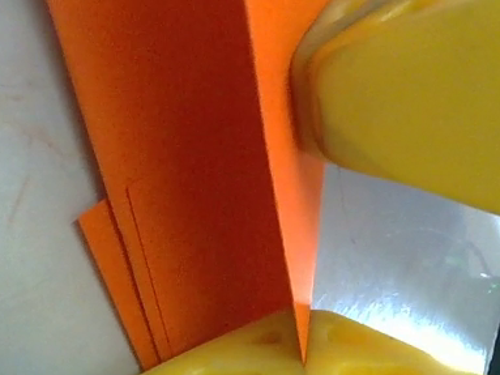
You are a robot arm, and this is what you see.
(1) how far the orange paper at pixel (x=205, y=69) from gripper fingers
In inches, please.
Solution: 2.1
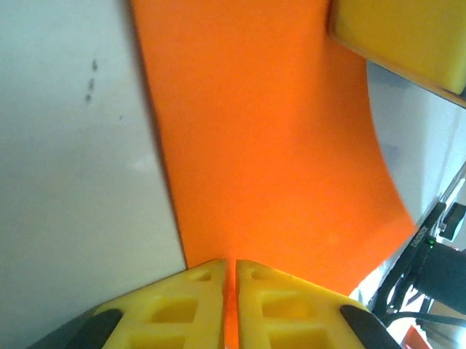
(2) how far the paper at pixel (x=264, y=129) from gripper fingers
In inches, please.
Solution: 1.8
